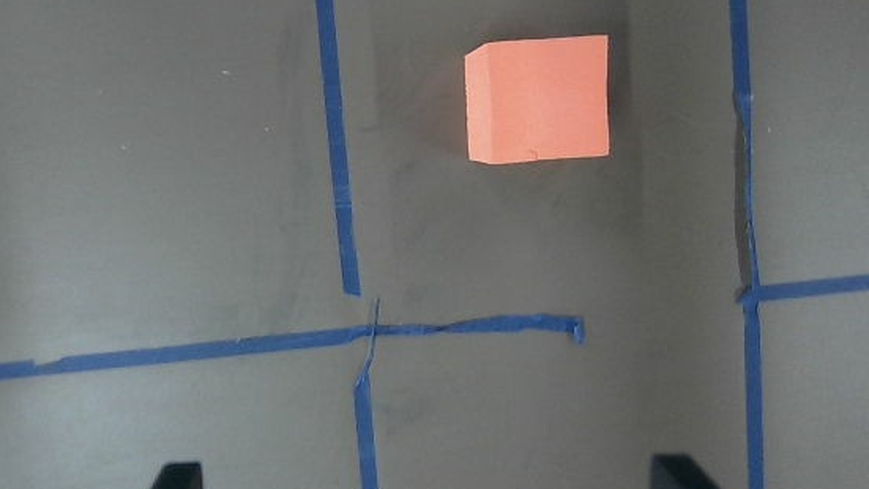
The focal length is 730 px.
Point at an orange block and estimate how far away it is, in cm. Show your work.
Position in the image: (533, 90)
Edge pixels: (467, 104), (605, 95)
Size in the image = √((605 − 467)² + (104 − 95)²) = 138 px
True size ≈ 7.3 cm
Distance from the camera = focal length × true size ÷ size in the image = 730 × 7.3 ÷ 138 = 38.6 cm
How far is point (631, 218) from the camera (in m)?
0.429
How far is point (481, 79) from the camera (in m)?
0.376
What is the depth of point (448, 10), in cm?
41.2
